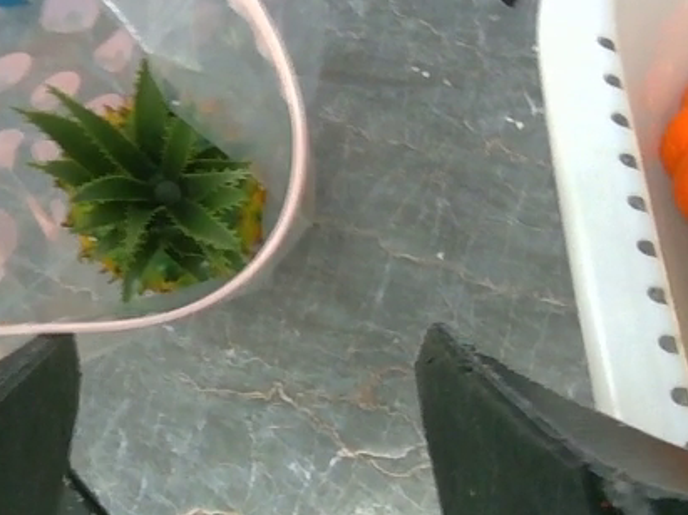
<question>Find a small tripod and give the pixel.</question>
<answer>Small tripod not visible.</answer>
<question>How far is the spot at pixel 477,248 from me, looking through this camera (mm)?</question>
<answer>351 millimeters.</answer>
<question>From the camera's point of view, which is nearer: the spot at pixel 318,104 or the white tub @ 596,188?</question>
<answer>The white tub @ 596,188.</answer>
